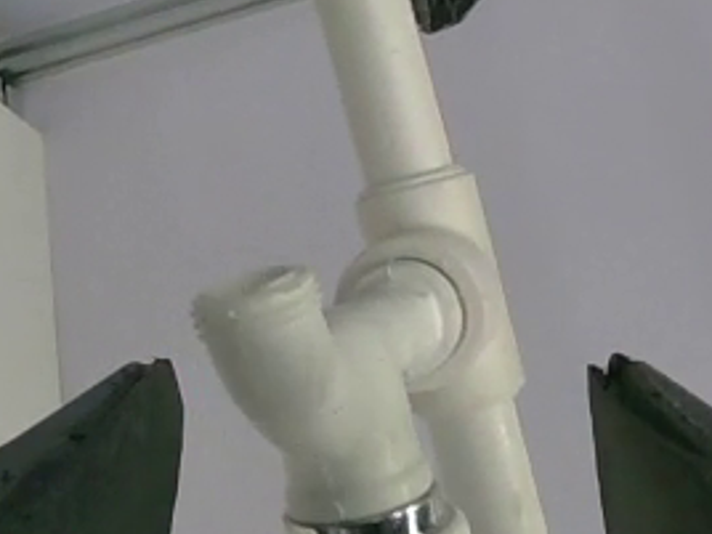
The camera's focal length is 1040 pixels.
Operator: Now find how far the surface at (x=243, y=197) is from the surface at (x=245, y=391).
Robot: 27.5 in or so.
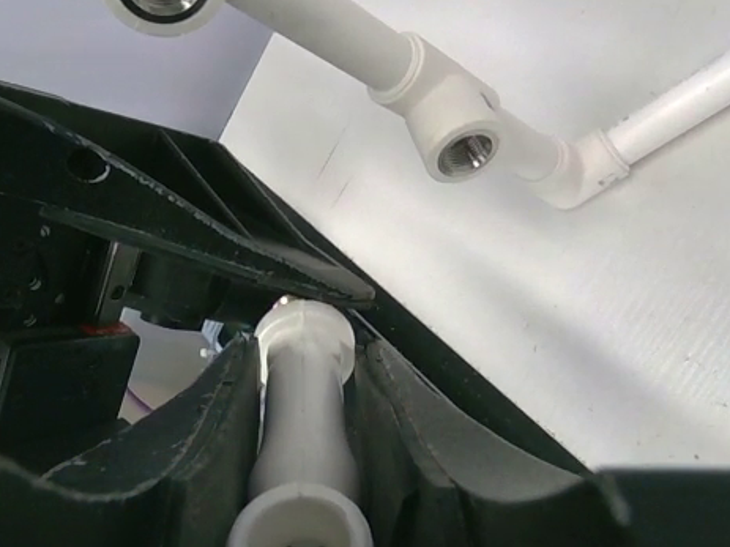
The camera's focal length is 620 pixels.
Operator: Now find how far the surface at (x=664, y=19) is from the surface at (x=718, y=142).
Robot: 3.6 in or so.
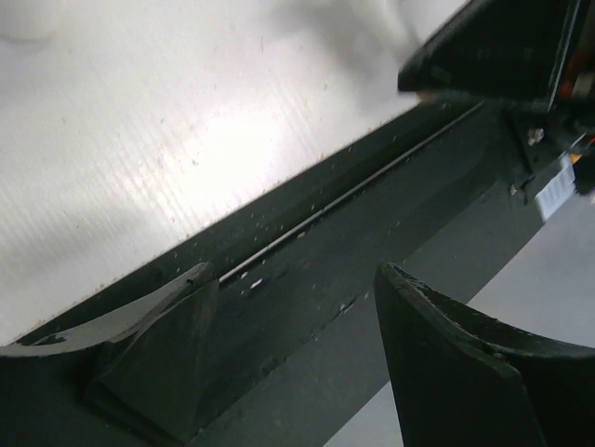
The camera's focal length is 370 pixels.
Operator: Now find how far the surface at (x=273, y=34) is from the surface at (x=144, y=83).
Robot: 3.4 in or so.
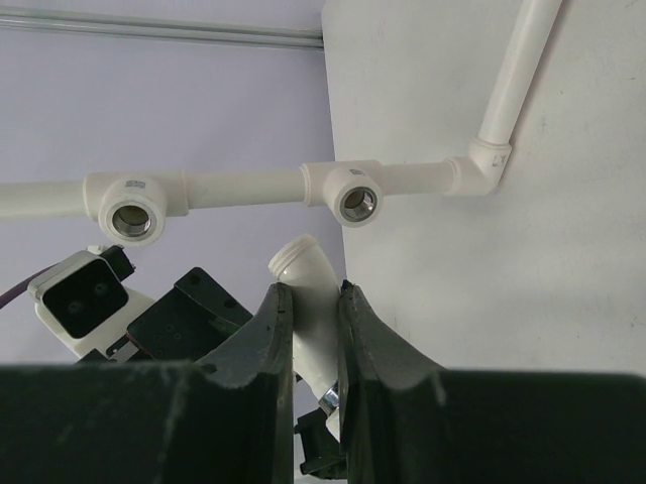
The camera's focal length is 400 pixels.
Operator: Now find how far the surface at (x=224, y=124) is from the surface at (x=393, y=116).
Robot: 16.9 in or so.
